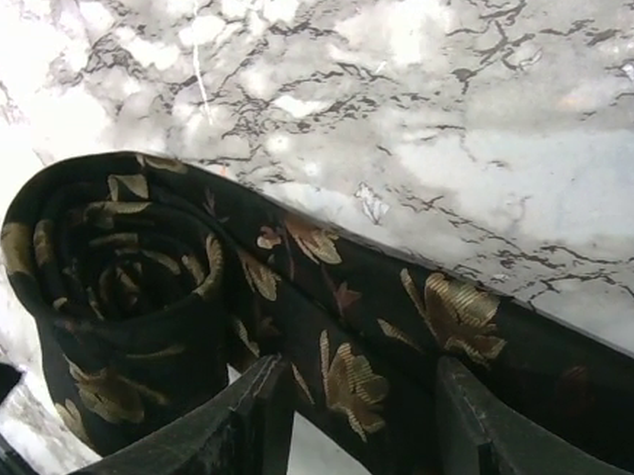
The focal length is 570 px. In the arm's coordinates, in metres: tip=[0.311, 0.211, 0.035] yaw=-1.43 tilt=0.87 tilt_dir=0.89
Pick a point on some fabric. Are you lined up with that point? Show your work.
Fabric: pixel (157, 273)
Where the gripper would land if lowered vertically: (387, 358)
Offset right in the picture ≈ -0.091 m
Offset up in the picture ≈ 0.014 m
Picture right, in the arm's axes = (cos(yaw), sin(yaw)) = (cos(-1.43), sin(-1.43)) = (0.140, -0.990)
Picture up, in the arm's axes = (-sin(yaw), cos(yaw)) = (0.990, 0.140)
Move = offset right × picture right + offset up × picture up = -0.091 × (0.140, -0.990) + 0.014 × (0.990, 0.140) = (0.001, 0.092) m
Target = tip + move = (0.311, 0.211) + (0.001, 0.092) = (0.312, 0.303) m
Distance to move = √(0.001² + 0.092²) = 0.092 m
Lined up (within 0.02 m)? 0.092 ≥ 0.02, so no
